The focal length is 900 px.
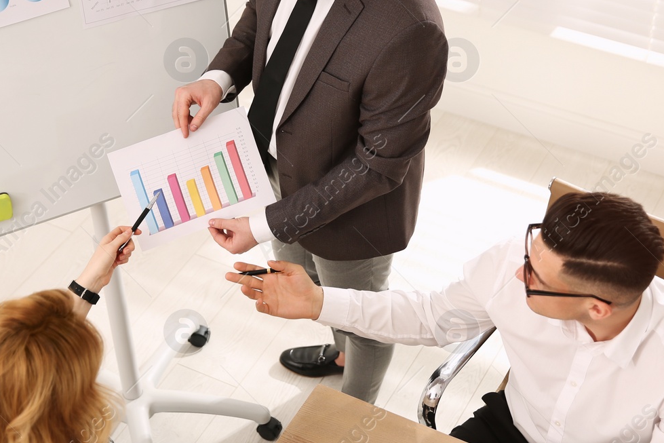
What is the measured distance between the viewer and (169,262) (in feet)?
11.5

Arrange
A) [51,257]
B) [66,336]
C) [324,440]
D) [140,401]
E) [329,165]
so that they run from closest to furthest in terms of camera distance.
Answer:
[66,336] < [324,440] < [329,165] < [140,401] < [51,257]

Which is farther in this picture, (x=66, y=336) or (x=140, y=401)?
(x=140, y=401)

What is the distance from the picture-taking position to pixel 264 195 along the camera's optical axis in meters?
2.30

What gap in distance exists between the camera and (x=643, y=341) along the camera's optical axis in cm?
179

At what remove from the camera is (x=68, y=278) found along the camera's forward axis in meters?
3.41

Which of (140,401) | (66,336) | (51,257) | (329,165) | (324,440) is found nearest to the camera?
(66,336)

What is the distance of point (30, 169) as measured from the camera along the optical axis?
228 cm

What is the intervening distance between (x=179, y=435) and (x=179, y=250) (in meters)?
0.86

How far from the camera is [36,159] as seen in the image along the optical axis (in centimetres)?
228

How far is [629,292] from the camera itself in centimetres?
170

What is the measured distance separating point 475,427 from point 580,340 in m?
0.50

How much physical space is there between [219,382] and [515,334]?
1383 millimetres

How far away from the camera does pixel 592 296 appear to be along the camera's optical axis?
1738mm

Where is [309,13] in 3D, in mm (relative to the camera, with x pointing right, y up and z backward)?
(-54, 495, -2131)

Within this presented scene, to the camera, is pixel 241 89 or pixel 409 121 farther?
pixel 241 89

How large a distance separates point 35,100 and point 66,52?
14 centimetres

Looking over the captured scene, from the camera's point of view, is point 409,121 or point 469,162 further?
point 469,162

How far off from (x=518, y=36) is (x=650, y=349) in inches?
91.8

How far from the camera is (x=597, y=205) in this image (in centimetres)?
171

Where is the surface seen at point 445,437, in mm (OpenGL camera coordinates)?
(230, -438, -1845)

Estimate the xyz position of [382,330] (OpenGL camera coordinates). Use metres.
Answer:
(0.12, -0.26, -2.11)

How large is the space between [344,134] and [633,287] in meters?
0.81
